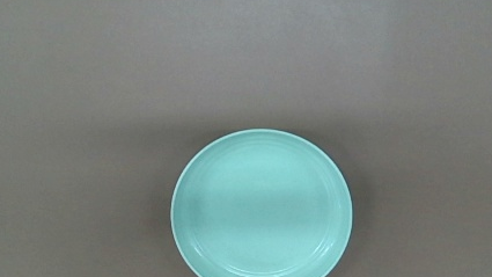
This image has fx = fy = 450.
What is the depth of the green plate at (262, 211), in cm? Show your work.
Real span ≈ 19.6 cm
Edge pixels: (171, 214), (351, 214)
Span in the image = 351 − 171 = 180 px
Depth = focal length × real span ÷ span in the image = 450 × 19.6 ÷ 180 = 49.0 cm
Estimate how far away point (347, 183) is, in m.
0.506
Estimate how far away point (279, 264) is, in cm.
51.8
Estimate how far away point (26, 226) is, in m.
0.521
